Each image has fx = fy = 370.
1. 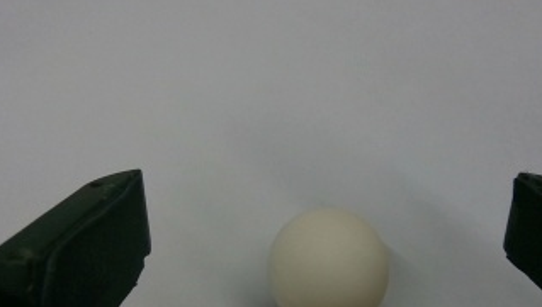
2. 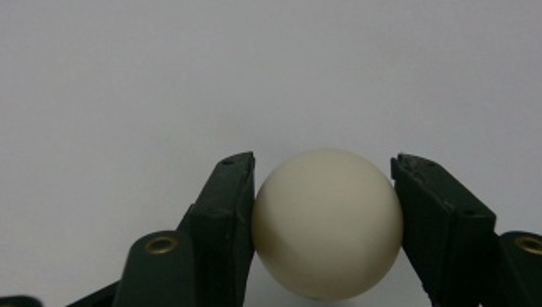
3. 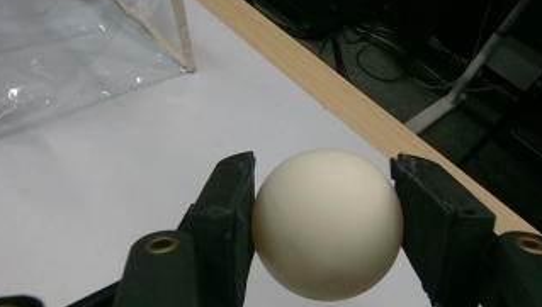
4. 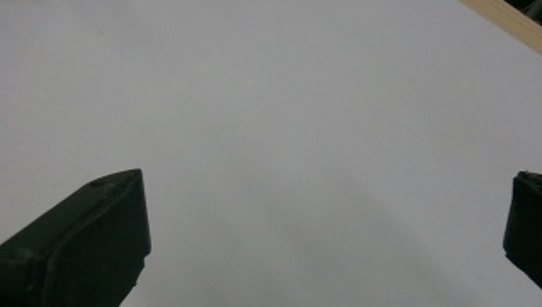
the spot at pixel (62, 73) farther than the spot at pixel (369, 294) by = 2.1 inches.
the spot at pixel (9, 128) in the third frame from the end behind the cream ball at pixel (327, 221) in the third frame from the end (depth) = 3.2 inches.
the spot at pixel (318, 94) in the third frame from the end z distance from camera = 7.2 inches.
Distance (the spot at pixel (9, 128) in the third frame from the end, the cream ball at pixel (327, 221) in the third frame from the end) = 5.8 inches.
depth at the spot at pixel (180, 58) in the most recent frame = 10.2 inches.
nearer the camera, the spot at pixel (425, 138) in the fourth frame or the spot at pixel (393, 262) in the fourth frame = The spot at pixel (393, 262) in the fourth frame.
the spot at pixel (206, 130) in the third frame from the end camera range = 6.6 inches.
